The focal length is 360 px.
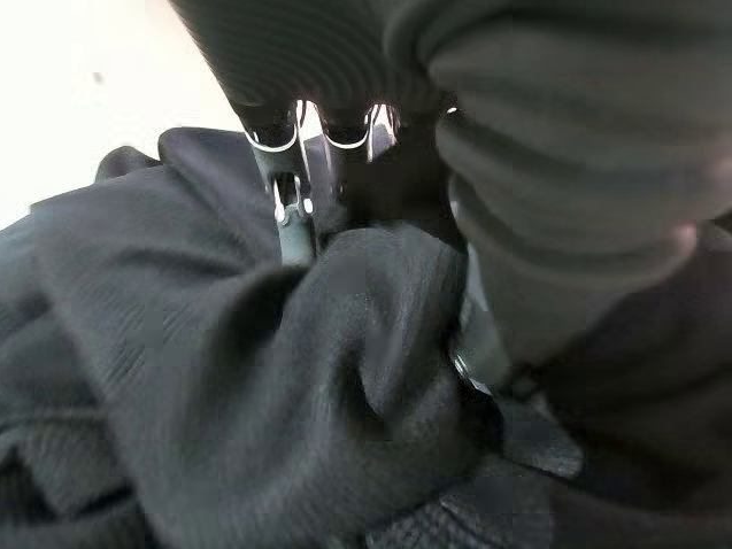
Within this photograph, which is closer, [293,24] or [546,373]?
[293,24]

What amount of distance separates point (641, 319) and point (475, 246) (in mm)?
45

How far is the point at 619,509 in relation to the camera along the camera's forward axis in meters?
0.074

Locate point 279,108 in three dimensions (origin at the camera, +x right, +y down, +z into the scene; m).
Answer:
(-0.021, -0.041, 0.092)

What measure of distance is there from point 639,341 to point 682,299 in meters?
0.015

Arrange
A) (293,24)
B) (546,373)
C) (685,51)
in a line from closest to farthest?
(685,51) < (293,24) < (546,373)

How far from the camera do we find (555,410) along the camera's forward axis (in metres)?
0.086

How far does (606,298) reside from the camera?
65mm

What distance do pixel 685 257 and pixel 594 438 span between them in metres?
0.050

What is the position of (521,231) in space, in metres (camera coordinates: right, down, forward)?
(0.027, -0.007, 0.061)

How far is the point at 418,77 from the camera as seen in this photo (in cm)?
6.7

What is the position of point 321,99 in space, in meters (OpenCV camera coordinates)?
(-0.010, -0.040, 0.084)

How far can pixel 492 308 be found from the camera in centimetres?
7.5

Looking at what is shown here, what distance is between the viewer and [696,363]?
0.079 meters

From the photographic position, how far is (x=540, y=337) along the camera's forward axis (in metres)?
0.076

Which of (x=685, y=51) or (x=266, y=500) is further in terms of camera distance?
(x=266, y=500)

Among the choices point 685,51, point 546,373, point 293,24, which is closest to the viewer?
point 685,51

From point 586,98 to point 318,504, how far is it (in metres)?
0.080

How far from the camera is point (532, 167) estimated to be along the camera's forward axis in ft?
0.171

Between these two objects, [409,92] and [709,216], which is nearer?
[709,216]

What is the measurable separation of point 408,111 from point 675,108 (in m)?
0.056

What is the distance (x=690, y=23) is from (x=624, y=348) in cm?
6.5

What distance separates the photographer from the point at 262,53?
7.0 cm
